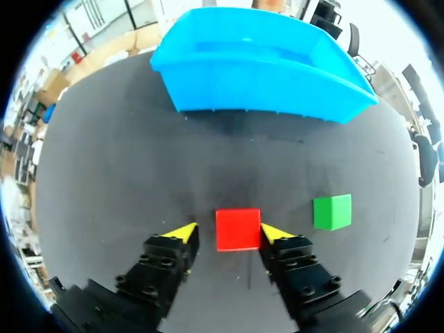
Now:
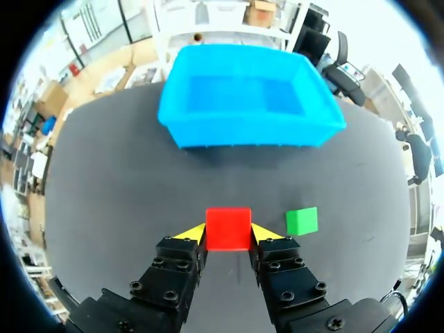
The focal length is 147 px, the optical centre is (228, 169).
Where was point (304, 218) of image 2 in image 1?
[338, 206]
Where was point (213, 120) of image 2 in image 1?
[225, 65]
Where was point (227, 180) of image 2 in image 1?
[240, 153]
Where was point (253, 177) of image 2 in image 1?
[273, 151]
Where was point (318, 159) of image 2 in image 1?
[344, 138]
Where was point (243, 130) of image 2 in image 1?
[263, 86]
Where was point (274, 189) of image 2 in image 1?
[299, 169]
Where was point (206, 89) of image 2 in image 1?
[214, 53]
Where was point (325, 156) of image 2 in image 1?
[350, 136]
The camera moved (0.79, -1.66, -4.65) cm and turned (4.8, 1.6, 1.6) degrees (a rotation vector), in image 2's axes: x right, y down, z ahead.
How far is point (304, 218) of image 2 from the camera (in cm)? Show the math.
Match in image 1: (338, 206)
Lens distortion: too large to triangulate
Estimated depth ≈ 14.7 cm
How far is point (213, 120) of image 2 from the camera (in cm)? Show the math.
Match in image 1: (225, 65)
Lens distortion: too large to triangulate
Estimated depth ≈ 13.4 cm
